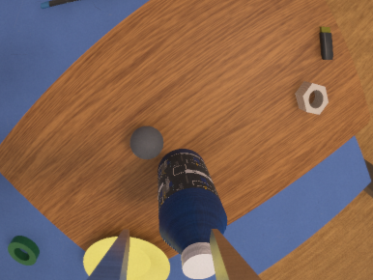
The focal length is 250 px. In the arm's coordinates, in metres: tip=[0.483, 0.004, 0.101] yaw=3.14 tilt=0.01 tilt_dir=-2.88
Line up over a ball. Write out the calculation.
Ball: at (146, 142)
Where the gripper would land: (162, 142)
Error right in the picture ≈ -0.019 m
Error up in the picture ≈ 0.004 m
Picture right, in the arm's axes = (cos(yaw), sin(yaw)) = (cos(3.14), sin(3.14)) = (-1.000, 0.002)
Picture up, in the arm's axes = (-sin(yaw), cos(yaw)) = (-0.002, -1.000)
Move = error right * picture right + error up * picture up = -0.019 * (-1.000, 0.002) + 0.004 * (-0.002, -1.000) = (0.019, -0.004) m
Goal = tip + move = (0.483, 0.004) + (0.019, -0.004) = (0.502, 0.000) m
Length of the move = sqrt(0.019^2 + (-0.004)^2) = 0.019 m
Lined up to begin with (within 0.02 m)? 0.019 < 0.02, so yes
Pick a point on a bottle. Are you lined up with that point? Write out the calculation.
Bottle: at (189, 210)
Where the gripper would land: (162, 142)
Error right in the picture ≈ 0.019 m
Error up in the picture ≈ -0.026 m
Picture right, in the arm's axes = (cos(yaw), sin(yaw)) = (cos(3.14), sin(3.14)) = (-1.000, 0.002)
Picture up, in the arm's axes = (-sin(yaw), cos(yaw)) = (-0.002, -1.000)
Move = error right * picture right + error up * picture up = 0.019 * (-1.000, 0.002) + (-0.026) * (-0.002, -1.000) = (-0.019, 0.026) m
Goal = tip + move = (0.483, 0.004) + (-0.019, 0.026) = (0.464, 0.030) m
Length of the move = sqrt((-0.019)^2 + 0.026^2) = 0.032 m
Lined up (within 0.02 m)? 0.032 >= 0.02, so no
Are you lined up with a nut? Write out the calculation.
Nut: at (318, 98)
Where the gripper would land: (162, 142)
Error right in the picture ≈ 0.209 m
Error up in the picture ≈ 0.061 m
Picture right, in the arm's axes = (cos(yaw), sin(yaw)) = (cos(3.14), sin(3.14)) = (-1.000, 0.002)
Picture up, in the arm's axes = (-sin(yaw), cos(yaw)) = (-0.002, -1.000)
Move = error right * picture right + error up * picture up = 0.209 * (-1.000, 0.002) + 0.061 * (-0.002, -1.000) = (-0.209, -0.061) m
Goal = tip + move = (0.483, 0.004) + (-0.209, -0.061) = (0.274, -0.057) m
Length of the move = sqrt((-0.209)^2 + (-0.061)^2) = 0.218 m
Lined up (within 0.02 m)? 0.218 >= 0.02, so no
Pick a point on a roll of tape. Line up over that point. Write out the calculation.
Roll of tape: at (22, 254)
Where the gripper would land: (162, 142)
Error right in the picture ≈ -0.260 m
Error up in the picture ≈ -0.219 m
Picture right, in the arm's axes = (cos(yaw), sin(yaw)) = (cos(3.14), sin(3.14)) = (-1.000, 0.002)
Picture up, in the arm's axes = (-sin(yaw), cos(yaw)) = (-0.002, -1.000)
Move = error right * picture right + error up * picture up = -0.260 * (-1.000, 0.002) + (-0.219) * (-0.002, -1.000) = (0.260, 0.218) m
Goal = tip + move = (0.483, 0.004) + (0.260, 0.218) = (0.743, 0.222) m
Length of the move = sqrt(0.260^2 + 0.218^2) = 0.339 m
Lined up to begin with (within 0.02 m)? 0.339 >= 0.02, so no
